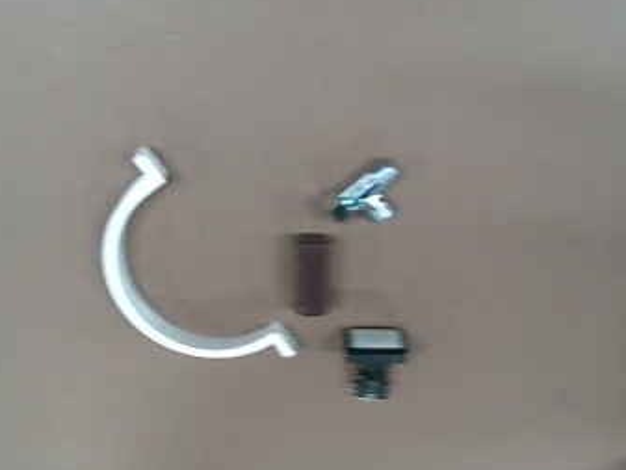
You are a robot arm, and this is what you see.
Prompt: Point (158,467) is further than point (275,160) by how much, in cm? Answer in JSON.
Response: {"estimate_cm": 8.7}

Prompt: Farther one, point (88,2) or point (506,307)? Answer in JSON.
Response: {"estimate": "point (506,307)"}

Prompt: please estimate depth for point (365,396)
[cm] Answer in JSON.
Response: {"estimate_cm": 60.6}

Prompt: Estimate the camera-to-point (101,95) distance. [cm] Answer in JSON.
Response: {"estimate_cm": 53.8}

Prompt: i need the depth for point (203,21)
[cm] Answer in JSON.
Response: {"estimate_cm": 52.2}

